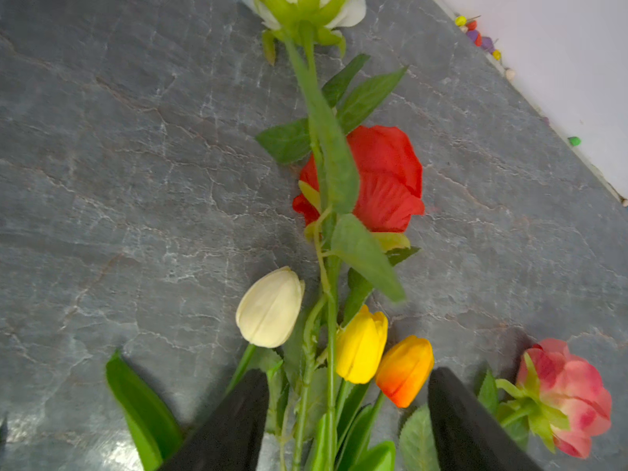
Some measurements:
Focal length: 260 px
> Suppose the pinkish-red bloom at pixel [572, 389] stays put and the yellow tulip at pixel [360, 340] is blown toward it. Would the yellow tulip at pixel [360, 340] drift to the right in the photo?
Yes
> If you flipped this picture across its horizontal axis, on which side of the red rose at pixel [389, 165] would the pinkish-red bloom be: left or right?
Right
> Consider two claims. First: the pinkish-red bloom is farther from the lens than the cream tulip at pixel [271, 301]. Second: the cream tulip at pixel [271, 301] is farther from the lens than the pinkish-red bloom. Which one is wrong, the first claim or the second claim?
The second claim
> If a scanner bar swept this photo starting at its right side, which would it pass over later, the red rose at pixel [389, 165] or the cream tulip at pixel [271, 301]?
The cream tulip
